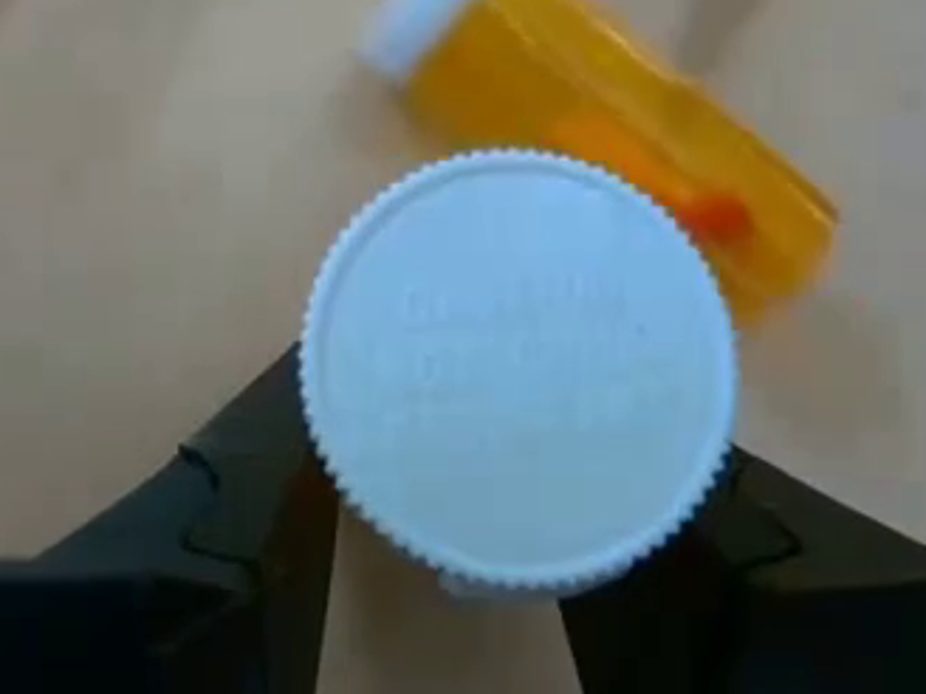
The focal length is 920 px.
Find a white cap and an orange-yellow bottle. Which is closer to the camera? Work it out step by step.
White cap: at (518, 334), depth ≈ 6.0 cm
Orange-yellow bottle: at (518, 66), depth ≈ 11.7 cm
Comparison: 6.0 < 11.7
Answer: white cap
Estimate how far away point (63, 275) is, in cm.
11.7
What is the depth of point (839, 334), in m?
0.144
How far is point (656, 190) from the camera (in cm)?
11.6
